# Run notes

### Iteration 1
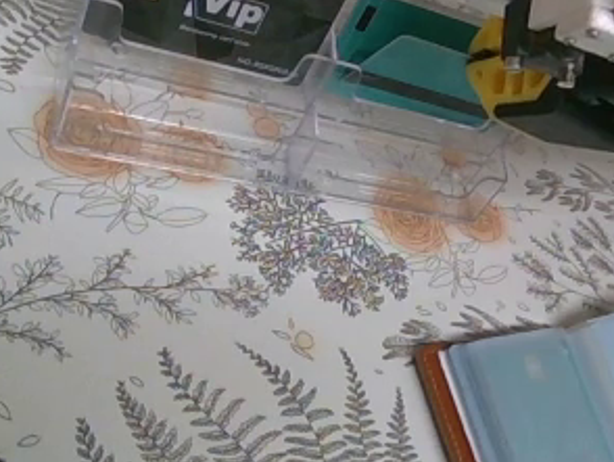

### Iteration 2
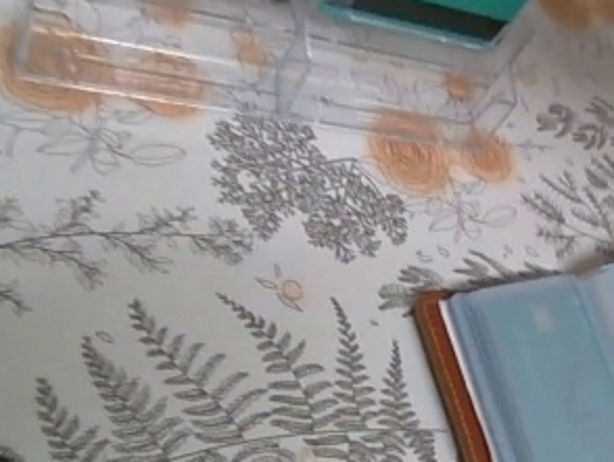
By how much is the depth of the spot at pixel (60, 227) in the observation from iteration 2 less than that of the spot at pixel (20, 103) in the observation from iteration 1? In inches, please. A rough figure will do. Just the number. 2
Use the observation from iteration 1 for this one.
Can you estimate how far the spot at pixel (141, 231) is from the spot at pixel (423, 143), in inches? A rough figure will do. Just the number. 6

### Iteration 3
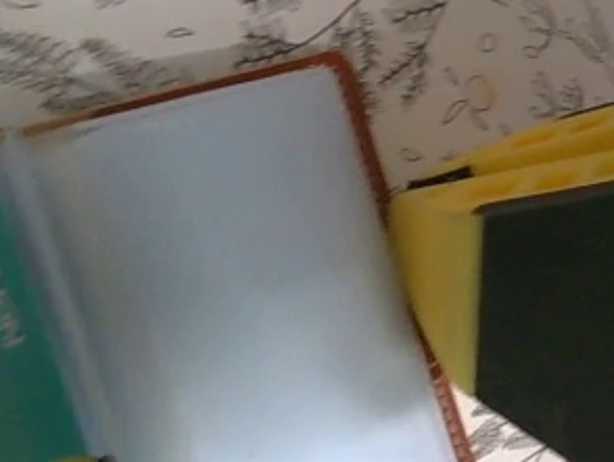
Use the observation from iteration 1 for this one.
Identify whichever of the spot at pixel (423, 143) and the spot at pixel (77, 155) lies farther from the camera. spot at pixel (423, 143)
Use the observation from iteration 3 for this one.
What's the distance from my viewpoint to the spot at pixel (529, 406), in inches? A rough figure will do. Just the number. 5
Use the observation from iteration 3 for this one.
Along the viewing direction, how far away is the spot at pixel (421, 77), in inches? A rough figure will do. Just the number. 7
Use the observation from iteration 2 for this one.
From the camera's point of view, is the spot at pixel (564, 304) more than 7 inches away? yes
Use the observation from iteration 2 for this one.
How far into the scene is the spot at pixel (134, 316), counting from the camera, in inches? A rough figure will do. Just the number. 10
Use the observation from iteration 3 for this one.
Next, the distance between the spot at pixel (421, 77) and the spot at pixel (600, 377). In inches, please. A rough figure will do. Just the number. 3
